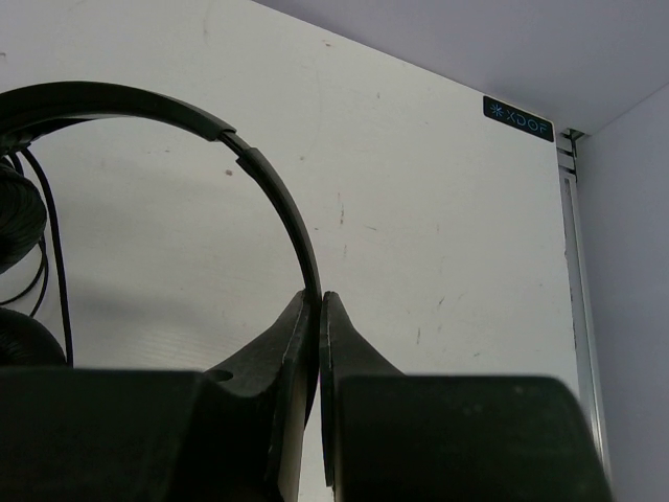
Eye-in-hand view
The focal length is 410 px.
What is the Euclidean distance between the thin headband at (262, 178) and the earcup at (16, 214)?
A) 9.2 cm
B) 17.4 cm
A) 9.2 cm
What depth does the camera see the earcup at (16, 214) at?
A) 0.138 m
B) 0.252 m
A) 0.138 m
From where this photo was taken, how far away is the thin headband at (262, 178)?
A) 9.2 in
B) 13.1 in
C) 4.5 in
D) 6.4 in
C) 4.5 in
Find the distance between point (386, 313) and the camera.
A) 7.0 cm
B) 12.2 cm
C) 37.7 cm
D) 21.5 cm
C) 37.7 cm
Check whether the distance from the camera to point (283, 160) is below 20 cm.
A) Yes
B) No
B) No
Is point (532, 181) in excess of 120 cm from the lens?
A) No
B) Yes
A) No
